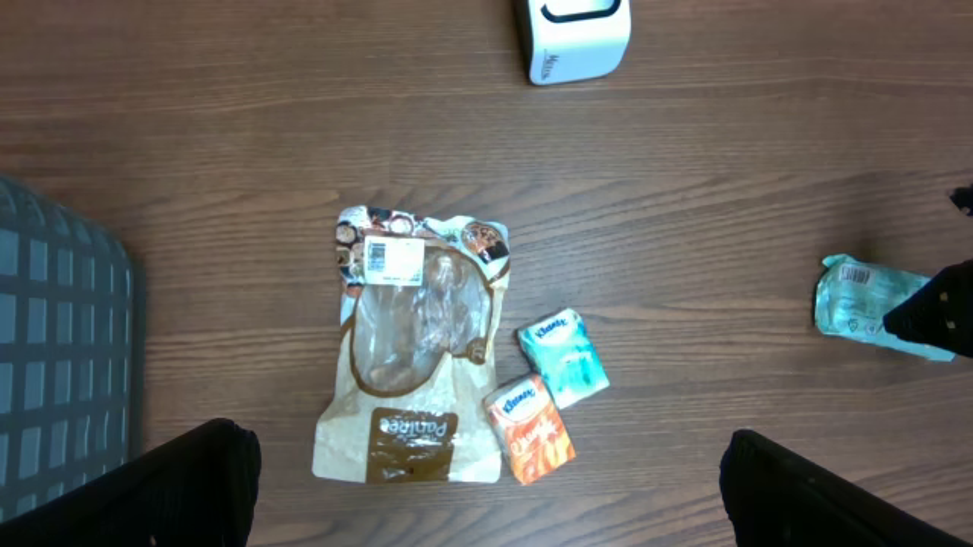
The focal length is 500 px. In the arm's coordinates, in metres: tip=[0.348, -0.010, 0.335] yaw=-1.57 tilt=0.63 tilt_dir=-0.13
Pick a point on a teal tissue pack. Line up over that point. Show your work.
Teal tissue pack: at (555, 342)
Spot straight below the gripper: (451, 378)
Gap right in the image ≈ 0.086 m
Gap up in the image ≈ 0.031 m
Image right, in the arm's axes = (cos(yaw), sin(yaw)) = (cos(-1.57), sin(-1.57)) = (0.001, -1.000)
Image up, in the arm's axes = (-sin(yaw), cos(yaw)) = (1.000, 0.001)
Move = gap right × image right + gap up × image up = 0.086 × (0.001, -1.000) + 0.031 × (1.000, 0.001) = (0.031, -0.086) m
New position = tip + move = (0.348, -0.010) + (0.031, -0.086) = (0.379, -0.096) m
Length of the move = √(0.031² + (-0.086)²) = 0.091 m
Lined up already (within 0.02 m)? 0.091 ≥ 0.02, so no
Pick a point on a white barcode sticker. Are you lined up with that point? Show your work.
White barcode sticker: at (393, 252)
Spot straight below the gripper: (451, 378)
Gap right in the image ≈ -0.051 m
Gap up in the image ≈ 0.102 m
Image right, in the arm's axes = (cos(yaw), sin(yaw)) = (cos(-1.57), sin(-1.57)) = (0.001, -1.000)
Image up, in the arm's axes = (-sin(yaw), cos(yaw)) = (1.000, 0.001)
Move = gap right × image right + gap up × image up = -0.051 × (0.001, -1.000) + 0.102 × (1.000, 0.001) = (0.102, 0.051) m
New position = tip + move = (0.348, -0.010) + (0.102, 0.051) = (0.450, 0.041) m
Length of the move = √(0.102² + 0.051²) = 0.114 m
Lined up (within 0.02 m)? 0.114 ≥ 0.02, so no
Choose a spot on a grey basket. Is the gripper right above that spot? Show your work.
Grey basket: at (72, 312)
Spot straight below the gripper: (451, 378)
Gap right in the image ≈ -0.243 m
Gap up in the image ≈ 0.042 m
Image right, in the arm's axes = (cos(yaw), sin(yaw)) = (cos(-1.57), sin(-1.57)) = (0.001, -1.000)
Image up, in the arm's axes = (-sin(yaw), cos(yaw)) = (1.000, 0.001)
Move = gap right × image right + gap up × image up = -0.243 × (0.001, -1.000) + 0.042 × (1.000, 0.001) = (0.042, 0.243) m
New position = tip + move = (0.348, -0.010) + (0.042, 0.243) = (0.390, 0.233) m
Length of the move = √(0.042² + 0.243²) = 0.247 m
Lined up (within 0.02 m)? 0.247 ≥ 0.02, so no
